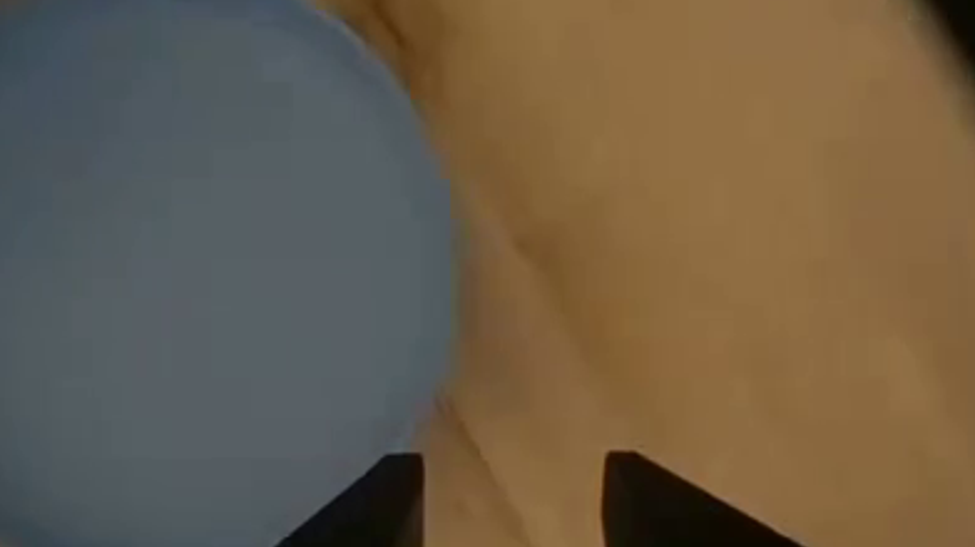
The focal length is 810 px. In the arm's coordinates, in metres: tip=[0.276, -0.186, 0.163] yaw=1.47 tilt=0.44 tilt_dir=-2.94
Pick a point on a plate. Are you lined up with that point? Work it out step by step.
Plate: pixel (157, 267)
Going straight down, the gripper lands at: (556, 445)
Gap right in the picture ≈ -0.136 m
Gap up in the picture ≈ 0.063 m
Picture right, in the arm's axes = (cos(yaw), sin(yaw)) = (cos(1.47), sin(1.47)) = (0.101, 0.995)
Picture up, in the arm's axes = (-sin(yaw), cos(yaw)) = (-0.995, 0.101)
Move = gap right × picture right + gap up × picture up = -0.136 × (0.101, 0.995) + 0.063 × (-0.995, 0.101) = (-0.076, -0.129) m
Target = tip + move = (0.276, -0.186) + (-0.076, -0.129) = (0.200, -0.315) m
Distance to move = √((-0.076)² + (-0.129)²) = 0.150 m
Lined up (within 0.02 m)? 0.150 ≥ 0.02, so no
